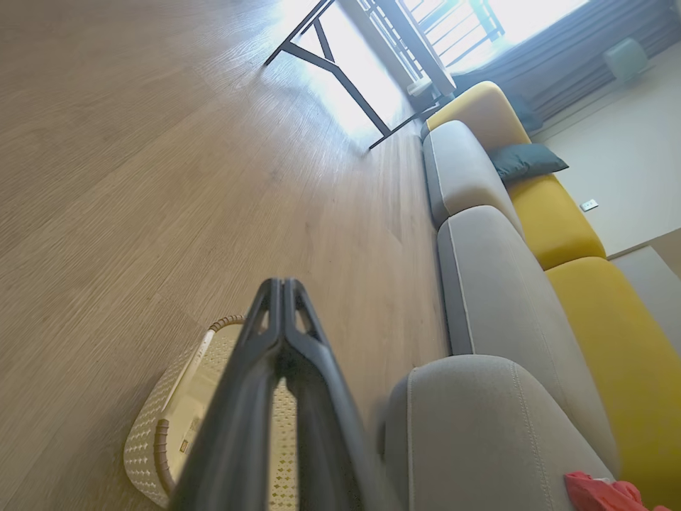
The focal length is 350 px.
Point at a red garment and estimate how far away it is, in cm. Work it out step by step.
Location: (599, 490)
Opposite edges: (567, 491), (638, 491)
Size in the image = 638 − 567 = 71 px
Physical size ≈ 10.2 cm
Depth = focal length × physical size / size in the image = 350 × 10.2 / 71 = 50.3 cm
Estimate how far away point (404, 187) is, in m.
1.839
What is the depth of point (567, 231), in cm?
185.4
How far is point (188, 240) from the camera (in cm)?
67.5
